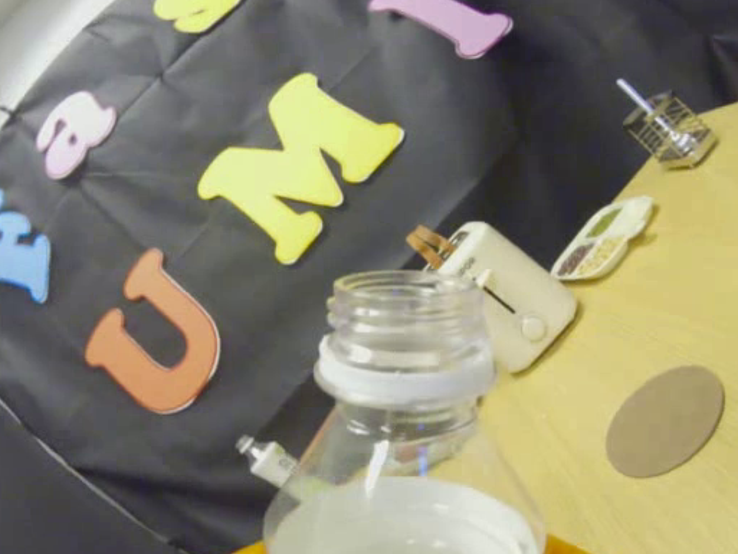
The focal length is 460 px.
Operator: How far is the spot at pixel 278,120 from me, looking through this camera?
A. 88.6 centimeters B. 179.0 centimeters C. 43.9 centimeters
Robot: A. 88.6 centimeters
Operator: How far is the round brown coaster near 665,420 from me, looking through this camera?
A. 25.6 centimeters B. 14.5 centimeters
Robot: A. 25.6 centimeters
Operator: camera distance: the small oval dish near 604,238 less than the bottle near 403,500?
A. No B. Yes
Robot: A. No
Operator: What's the range from the camera to the cream toaster near 511,298?
A. 50.7 centimeters B. 93.0 centimeters
Robot: A. 50.7 centimeters
Operator: Measure the bottle near 403,500 to the round brown coaster near 665,420, straight line.
A. 27.1 centimeters B. 236.4 centimeters C. 55.8 centimeters D. 114.8 centimeters
Robot: A. 27.1 centimeters
Operator: Is the spot at pixel 717,210 further away from the camera than the spot at pixel 335,225?
A. Yes B. No
Robot: B. No
Operator: So how far away from us is the spot at pixel 252,87 in this picture?
A. 144.6 centimeters B. 90.0 centimeters
Robot: B. 90.0 centimeters
Operator: What's the depth to the spot at pixel 673,335?
A. 201.0 centimeters B. 33.6 centimeters C. 110.7 centimeters D. 60.9 centimeters
Robot: B. 33.6 centimeters
